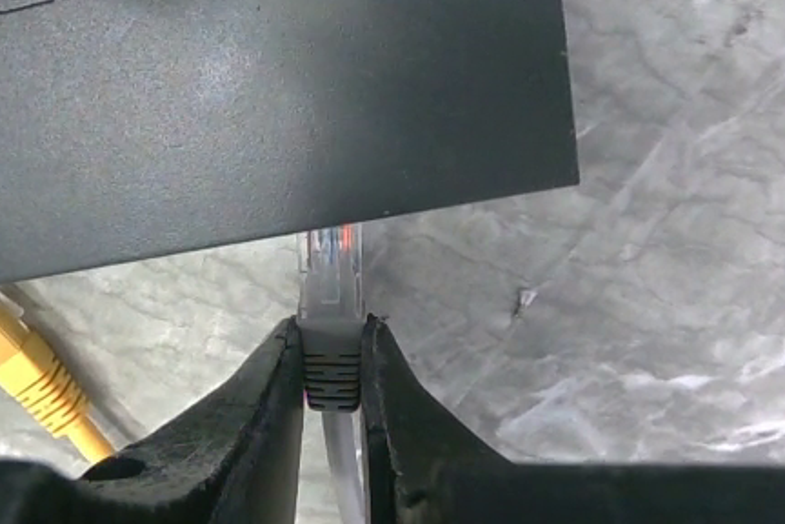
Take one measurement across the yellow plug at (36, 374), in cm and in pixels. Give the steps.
Real span ≈ 1.2 cm
Edge pixels: (14, 397), (55, 356)
Apparent span = √((55 − 14)² + (397 − 356)²) = 58 px
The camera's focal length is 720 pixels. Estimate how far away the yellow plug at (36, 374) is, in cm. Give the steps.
Depth = focal length × real span ÷ apparent span = 720 × 1.2 ÷ 58 = 14.9 cm
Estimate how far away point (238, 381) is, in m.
0.106
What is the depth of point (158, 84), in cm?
11.1
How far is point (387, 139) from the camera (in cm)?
11.3
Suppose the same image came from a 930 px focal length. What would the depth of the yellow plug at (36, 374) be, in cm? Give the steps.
Depth = focal length × real span ÷ apparent span = 930 × 1.2 ÷ 58 = 19.2 cm
